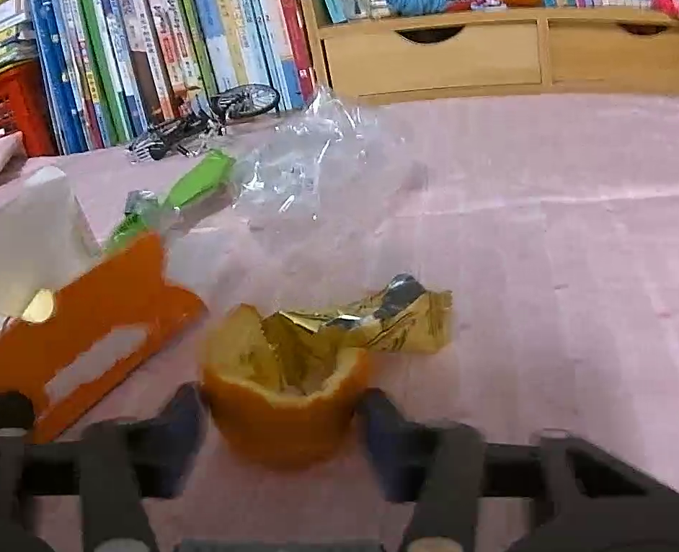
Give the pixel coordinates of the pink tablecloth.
[611, 257]
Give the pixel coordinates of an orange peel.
[287, 408]
